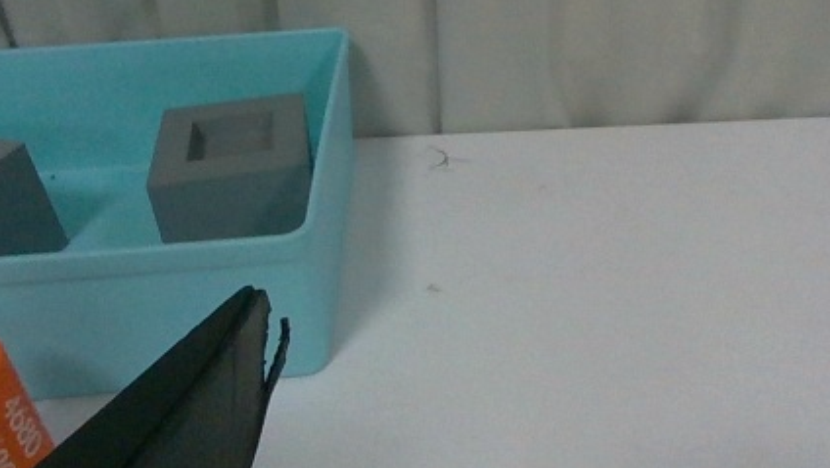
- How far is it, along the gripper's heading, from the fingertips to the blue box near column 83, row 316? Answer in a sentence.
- Moving straight along its axis, the tool tip reaches the level of the blue box after 197mm.
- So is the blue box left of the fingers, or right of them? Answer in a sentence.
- Measured against the claw, the blue box lies left.
